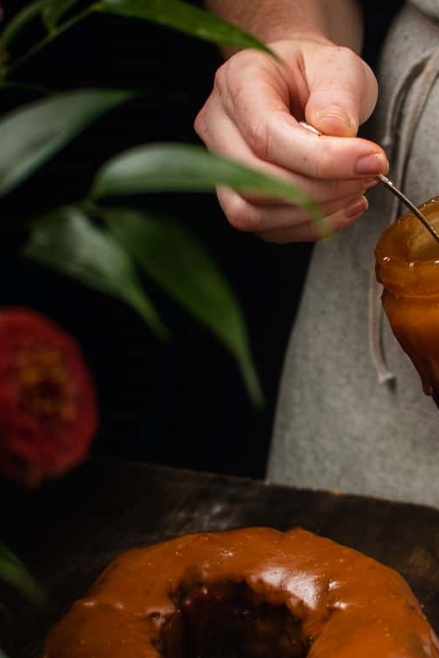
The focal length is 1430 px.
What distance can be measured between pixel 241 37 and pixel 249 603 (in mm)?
442

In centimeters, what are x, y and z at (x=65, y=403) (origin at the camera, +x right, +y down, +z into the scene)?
(-5, 2, 46)

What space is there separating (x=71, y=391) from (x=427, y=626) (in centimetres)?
50

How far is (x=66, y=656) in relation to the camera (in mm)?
871

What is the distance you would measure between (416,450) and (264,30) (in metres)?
0.48

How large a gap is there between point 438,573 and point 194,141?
0.97m

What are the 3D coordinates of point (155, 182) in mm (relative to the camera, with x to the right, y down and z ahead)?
(-23, -53, 522)

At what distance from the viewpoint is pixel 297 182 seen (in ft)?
3.58

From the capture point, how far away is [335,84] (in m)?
1.18

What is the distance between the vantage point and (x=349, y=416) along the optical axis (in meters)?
1.59

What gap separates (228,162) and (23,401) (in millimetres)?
124

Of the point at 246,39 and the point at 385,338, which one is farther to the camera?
the point at 385,338

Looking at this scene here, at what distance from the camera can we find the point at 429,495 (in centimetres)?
154

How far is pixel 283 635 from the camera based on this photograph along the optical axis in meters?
0.94

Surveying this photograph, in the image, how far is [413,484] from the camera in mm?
1547

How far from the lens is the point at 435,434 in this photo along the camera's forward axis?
1.52m

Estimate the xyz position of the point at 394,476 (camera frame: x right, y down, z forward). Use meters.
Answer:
(0.19, 0.16, 1.56)

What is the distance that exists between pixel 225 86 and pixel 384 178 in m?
0.21

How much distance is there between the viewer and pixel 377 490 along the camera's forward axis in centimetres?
158
